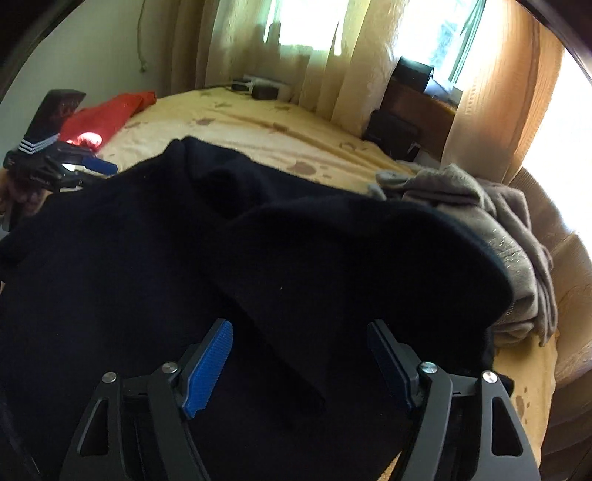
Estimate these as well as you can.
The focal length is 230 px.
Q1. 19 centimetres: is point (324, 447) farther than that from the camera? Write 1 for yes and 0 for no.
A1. 0

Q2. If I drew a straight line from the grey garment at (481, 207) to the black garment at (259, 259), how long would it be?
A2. 23.6 centimetres

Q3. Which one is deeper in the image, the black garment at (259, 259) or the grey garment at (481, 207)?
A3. The grey garment

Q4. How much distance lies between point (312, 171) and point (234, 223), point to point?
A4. 17.9 centimetres

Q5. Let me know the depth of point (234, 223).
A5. 15.9 centimetres

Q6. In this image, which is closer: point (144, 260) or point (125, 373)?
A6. Point (125, 373)

